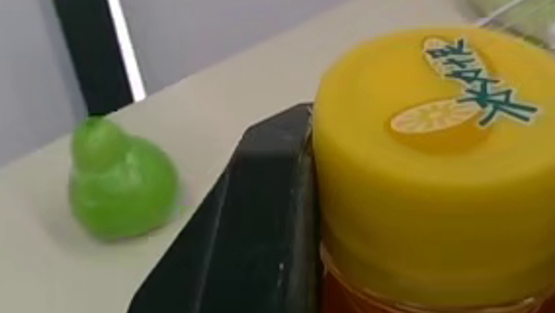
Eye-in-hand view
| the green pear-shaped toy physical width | 7.1 centimetres |
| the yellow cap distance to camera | 8.0 centimetres |
